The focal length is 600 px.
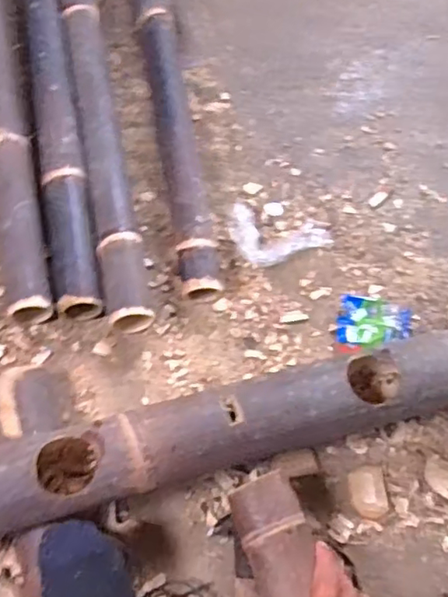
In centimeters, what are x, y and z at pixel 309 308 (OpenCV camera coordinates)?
(11.5, 1.3, 81.6)

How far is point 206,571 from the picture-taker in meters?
0.651

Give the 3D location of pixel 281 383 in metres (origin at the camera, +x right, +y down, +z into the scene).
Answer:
(0.061, 0.092, 0.653)

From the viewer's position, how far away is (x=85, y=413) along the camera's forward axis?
2.364ft

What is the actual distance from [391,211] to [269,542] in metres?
0.514

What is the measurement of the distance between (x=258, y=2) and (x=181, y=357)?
711mm

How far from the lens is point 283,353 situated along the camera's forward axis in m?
0.783

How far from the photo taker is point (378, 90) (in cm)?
101.3

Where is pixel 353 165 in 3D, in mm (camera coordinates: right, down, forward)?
(196, -202, 928)

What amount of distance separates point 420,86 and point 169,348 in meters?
0.634

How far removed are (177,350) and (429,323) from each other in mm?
344

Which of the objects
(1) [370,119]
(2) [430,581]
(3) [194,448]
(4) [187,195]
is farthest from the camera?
(1) [370,119]

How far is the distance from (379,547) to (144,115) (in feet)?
2.276

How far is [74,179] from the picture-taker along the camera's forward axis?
82.0 cm

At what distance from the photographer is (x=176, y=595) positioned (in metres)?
0.636

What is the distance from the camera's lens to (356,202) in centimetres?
89.7

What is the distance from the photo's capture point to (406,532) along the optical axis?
69.9 centimetres

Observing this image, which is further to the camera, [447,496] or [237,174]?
[237,174]

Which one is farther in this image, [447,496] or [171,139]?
[171,139]

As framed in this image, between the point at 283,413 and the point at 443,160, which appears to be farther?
the point at 443,160

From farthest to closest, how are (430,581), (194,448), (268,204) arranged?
1. (268,204)
2. (430,581)
3. (194,448)

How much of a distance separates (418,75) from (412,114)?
92 millimetres

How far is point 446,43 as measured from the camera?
1076mm
